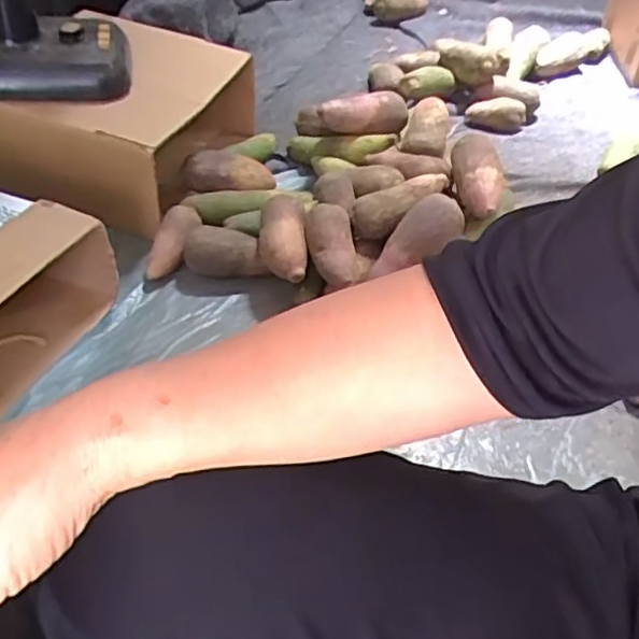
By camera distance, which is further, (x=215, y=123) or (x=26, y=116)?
(x=215, y=123)

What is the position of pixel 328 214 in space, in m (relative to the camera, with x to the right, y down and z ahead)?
(0.013, -0.151, 0.963)

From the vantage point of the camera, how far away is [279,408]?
10.92 inches

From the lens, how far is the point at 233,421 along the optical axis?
10.70 inches

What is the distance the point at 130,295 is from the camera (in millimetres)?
988

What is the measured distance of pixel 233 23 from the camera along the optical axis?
161.4 centimetres

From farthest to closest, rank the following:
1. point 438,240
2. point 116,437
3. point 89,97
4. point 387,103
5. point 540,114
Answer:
point 540,114
point 387,103
point 89,97
point 438,240
point 116,437

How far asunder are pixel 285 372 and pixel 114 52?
95.7cm

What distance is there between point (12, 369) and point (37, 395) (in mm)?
92

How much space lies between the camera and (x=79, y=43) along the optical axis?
1067 millimetres

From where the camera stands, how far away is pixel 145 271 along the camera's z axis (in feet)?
3.305

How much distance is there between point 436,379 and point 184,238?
2.592 feet

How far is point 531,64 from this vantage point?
1570 mm

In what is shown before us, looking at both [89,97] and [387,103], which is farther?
[387,103]

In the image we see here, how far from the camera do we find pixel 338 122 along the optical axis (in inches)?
47.92

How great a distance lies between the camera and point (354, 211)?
0.980 meters

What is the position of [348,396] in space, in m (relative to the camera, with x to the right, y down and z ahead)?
(0.012, 0.033, 0.285)

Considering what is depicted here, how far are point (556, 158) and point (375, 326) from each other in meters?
1.211

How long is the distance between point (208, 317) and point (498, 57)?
0.938 m

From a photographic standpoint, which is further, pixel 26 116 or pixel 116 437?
pixel 26 116

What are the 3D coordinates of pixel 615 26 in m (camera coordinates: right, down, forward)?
(0.732, -0.724, 1.654)

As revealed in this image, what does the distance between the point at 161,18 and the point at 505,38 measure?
81.6 centimetres

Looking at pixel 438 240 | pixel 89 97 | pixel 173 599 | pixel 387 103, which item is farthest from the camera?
pixel 387 103
